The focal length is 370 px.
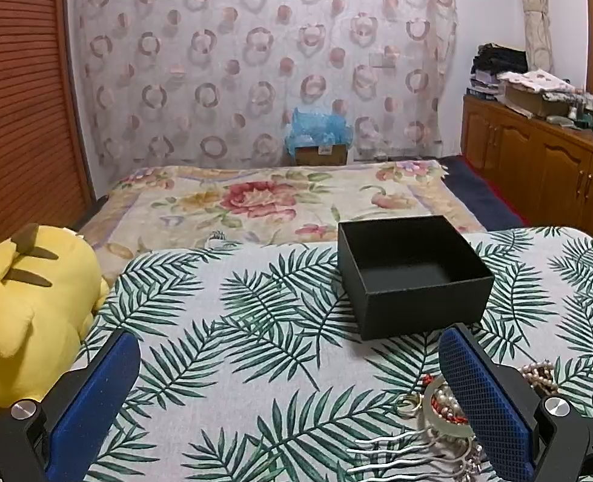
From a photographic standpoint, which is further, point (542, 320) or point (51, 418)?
point (542, 320)

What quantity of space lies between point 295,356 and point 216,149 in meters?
2.02

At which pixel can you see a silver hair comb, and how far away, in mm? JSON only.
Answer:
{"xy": [397, 455], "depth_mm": 225}

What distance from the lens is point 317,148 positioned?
203.2 centimetres

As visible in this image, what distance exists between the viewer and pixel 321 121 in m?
2.11

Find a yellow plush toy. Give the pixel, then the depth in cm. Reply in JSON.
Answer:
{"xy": [16, 316], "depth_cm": 43.5}

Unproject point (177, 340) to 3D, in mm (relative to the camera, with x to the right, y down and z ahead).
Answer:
(-113, 95, 335)

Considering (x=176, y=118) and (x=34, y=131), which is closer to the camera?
(x=34, y=131)

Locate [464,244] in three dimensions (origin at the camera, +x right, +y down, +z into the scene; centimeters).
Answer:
(17.5, 0.5, 36.2)

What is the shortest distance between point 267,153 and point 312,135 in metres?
0.30

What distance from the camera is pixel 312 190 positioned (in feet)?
4.44

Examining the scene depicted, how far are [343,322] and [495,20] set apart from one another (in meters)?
2.46

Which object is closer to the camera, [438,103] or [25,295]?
[25,295]

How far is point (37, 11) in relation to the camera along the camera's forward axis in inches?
30.95

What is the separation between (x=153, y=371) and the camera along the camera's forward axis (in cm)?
29.8

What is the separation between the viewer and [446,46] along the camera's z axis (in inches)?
76.51

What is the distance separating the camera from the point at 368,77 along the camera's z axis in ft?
6.70

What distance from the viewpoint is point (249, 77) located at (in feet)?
6.54

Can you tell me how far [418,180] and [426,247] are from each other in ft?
3.50
